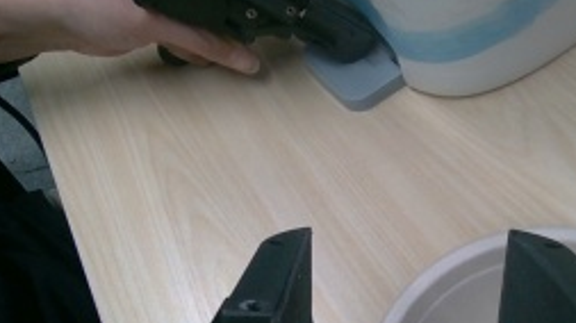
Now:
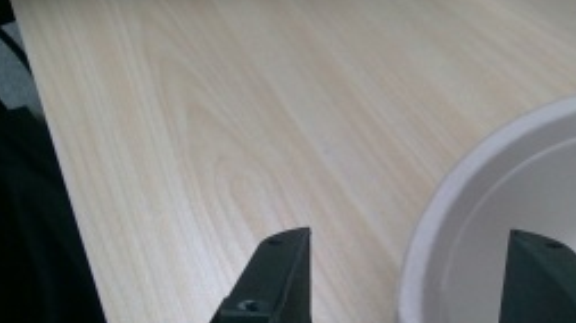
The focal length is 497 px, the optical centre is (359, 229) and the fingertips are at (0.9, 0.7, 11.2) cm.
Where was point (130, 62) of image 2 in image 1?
[138, 168]
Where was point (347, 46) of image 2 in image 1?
[321, 160]
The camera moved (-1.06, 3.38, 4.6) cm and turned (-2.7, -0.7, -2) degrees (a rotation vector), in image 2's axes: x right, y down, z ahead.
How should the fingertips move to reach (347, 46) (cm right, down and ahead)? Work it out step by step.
Same point in image 1: (321, 160)
Lens distortion: small
Without the rotation = (321, 160) rotated by (2.7, 0.7, 2) degrees = (330, 135)
Disparity in y = 135 - 46 = 89 px
Pixels from centre = 135 - 229 = -94 px
Depth = (focal length * move down - pixels from centre * move ahead) / disparity = (497 * 3.38 - (-94) * 4.6) / 89 = (1679.86 - (-432.4)) / 89 = 2112.26 / 89 = 23.7 cm
Right of the camera = (x - centre x) * depth / focal length = (347 - 359) * 23.7 / 497 = -0.6 cm
Down from the camera = (y - centre y) * depth / focal length = (46 - 229) * 23.7 / 497 = -8.7 cm
Offset = (right, down, depth) - fingertips = (-0.6, -8.7, 23.7) - (0.9, 0.7, 11.2) = (-1.5, -9.4, 12.5) cm
If I closed now, would that point be between the fingertips? no
